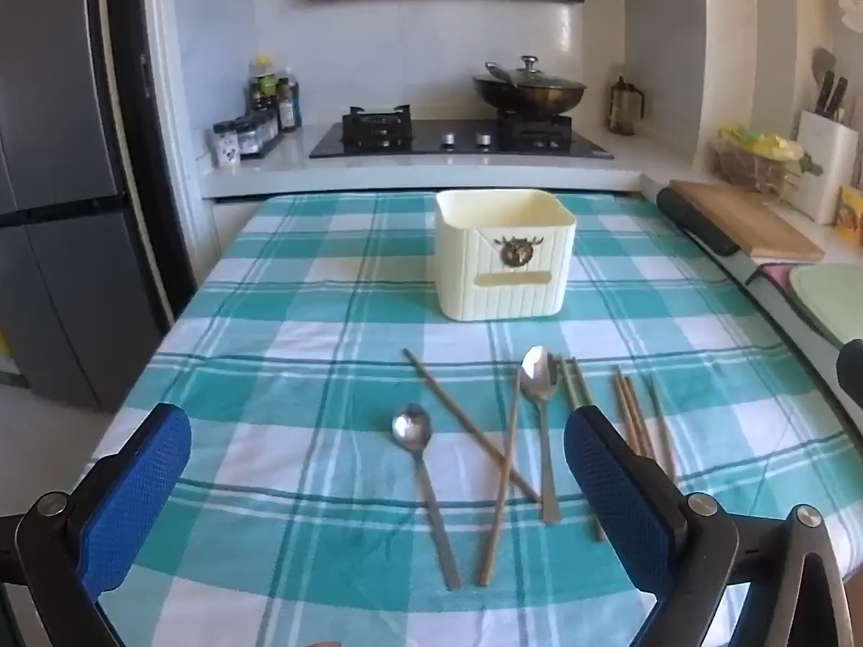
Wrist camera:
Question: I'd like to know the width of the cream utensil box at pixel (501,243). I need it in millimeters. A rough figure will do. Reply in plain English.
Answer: Something like 165 mm.

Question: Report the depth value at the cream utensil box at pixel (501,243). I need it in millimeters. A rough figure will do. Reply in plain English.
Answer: The depth is 480 mm.

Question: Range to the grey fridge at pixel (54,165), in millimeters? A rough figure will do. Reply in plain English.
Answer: I'd say 884 mm.

